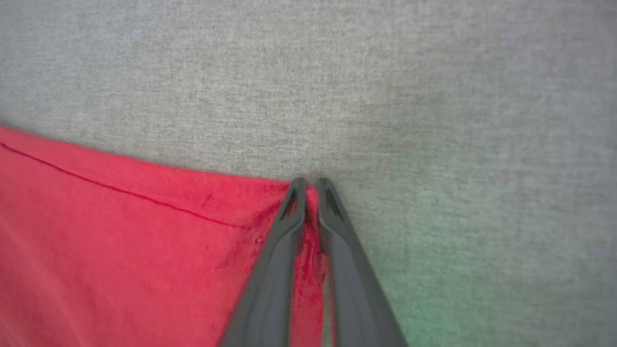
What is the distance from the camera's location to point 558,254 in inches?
3.14

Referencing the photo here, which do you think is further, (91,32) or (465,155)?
(91,32)

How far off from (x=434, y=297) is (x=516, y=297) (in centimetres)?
2.9

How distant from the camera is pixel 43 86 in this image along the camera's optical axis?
0.405 feet

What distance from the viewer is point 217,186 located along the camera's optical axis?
0.327ft

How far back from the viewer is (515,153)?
0.083 m

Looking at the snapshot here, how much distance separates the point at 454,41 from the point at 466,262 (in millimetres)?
83

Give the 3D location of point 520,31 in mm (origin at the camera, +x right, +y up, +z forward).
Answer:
(79, 52, 84)

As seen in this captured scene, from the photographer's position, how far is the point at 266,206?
0.312ft

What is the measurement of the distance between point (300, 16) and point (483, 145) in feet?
0.289

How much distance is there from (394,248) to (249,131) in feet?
0.243

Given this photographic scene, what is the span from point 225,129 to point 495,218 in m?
0.110

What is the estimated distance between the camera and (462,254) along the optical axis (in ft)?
0.279

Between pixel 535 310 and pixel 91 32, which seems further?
pixel 91 32

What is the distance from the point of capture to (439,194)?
0.087 metres

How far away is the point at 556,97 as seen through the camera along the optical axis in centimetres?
8.1

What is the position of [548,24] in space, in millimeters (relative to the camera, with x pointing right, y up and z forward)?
(90, 54, 82)

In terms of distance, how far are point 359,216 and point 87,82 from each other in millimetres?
149

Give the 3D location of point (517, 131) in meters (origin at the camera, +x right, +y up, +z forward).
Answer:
(0.076, 0.014, 0.083)

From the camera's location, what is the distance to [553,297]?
80 millimetres
